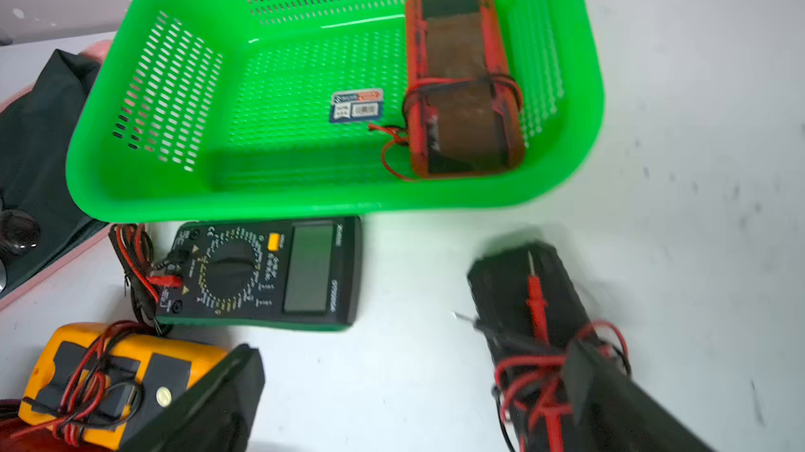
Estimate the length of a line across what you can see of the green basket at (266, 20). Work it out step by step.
Real size: about 36.9 cm
Opposite edges: (101, 70), (593, 44)
Apparent size = sqrt((593 - 101)^2 + (70 - 44)^2) = 493 px
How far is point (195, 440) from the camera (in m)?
0.072
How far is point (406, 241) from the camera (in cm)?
26.8
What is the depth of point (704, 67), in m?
0.276
